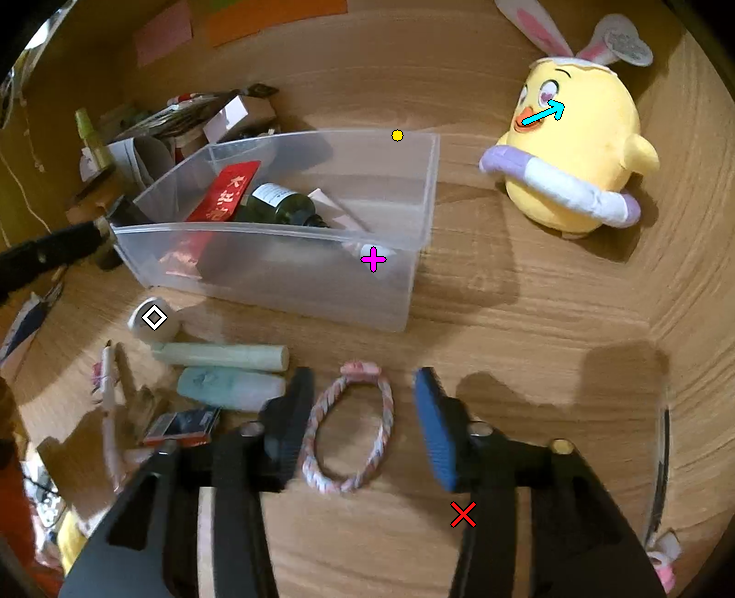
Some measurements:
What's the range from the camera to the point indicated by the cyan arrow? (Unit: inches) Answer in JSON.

{"value_in": 5.4}

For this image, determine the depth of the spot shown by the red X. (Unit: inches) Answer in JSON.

{"value_in": 4.0}

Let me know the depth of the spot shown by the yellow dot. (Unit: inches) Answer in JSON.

{"value_in": 8.4}

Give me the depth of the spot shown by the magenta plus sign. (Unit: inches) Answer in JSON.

{"value_in": 5.0}

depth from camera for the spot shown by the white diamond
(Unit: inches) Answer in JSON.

{"value_in": 6.7}

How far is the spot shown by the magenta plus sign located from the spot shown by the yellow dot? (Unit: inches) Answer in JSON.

{"value_in": 6.2}

